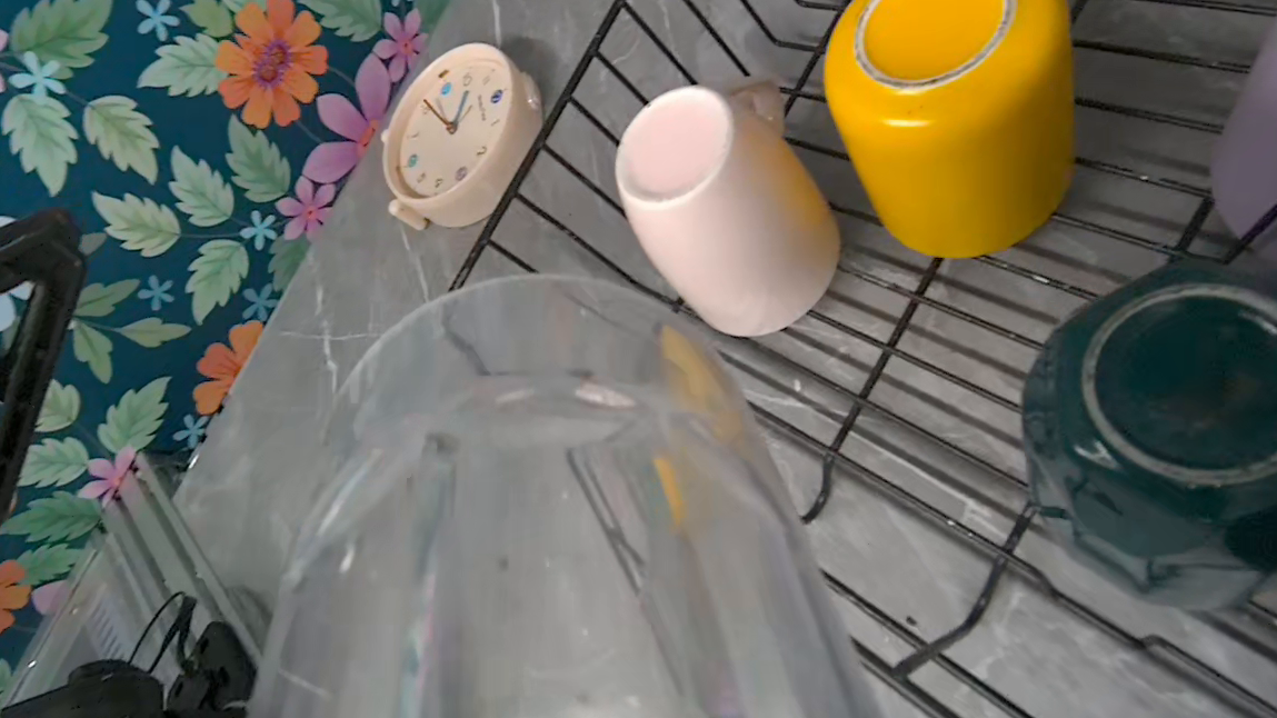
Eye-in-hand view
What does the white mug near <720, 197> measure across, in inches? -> 3.0 inches
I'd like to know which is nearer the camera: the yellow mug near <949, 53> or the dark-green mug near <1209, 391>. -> The dark-green mug
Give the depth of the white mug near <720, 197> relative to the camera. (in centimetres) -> 29.4 centimetres
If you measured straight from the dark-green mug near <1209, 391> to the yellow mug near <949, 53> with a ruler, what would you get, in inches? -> 5.2 inches
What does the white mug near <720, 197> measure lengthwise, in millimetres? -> 117 millimetres
